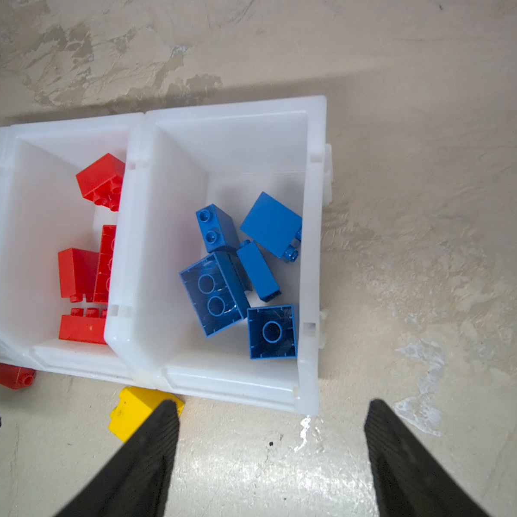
Is the blue studded plastic brick at <212, 284>'s width bigger than 1.5 centimetres?
Answer:
yes
What distance is there between the yellow lego at <140, 401> and the blue studded plastic brick at <212, 284>? Use cm.
Answer:
~10.4 centimetres
In this picture, how far from the camera is the blue studded plastic brick at <212, 284>? Use cm.
Answer:
~20.8 centimetres
Please tell me the depth of the yellow lego at <140, 401> as seen from the camera. Use cm.
Answer:
~22.2 centimetres
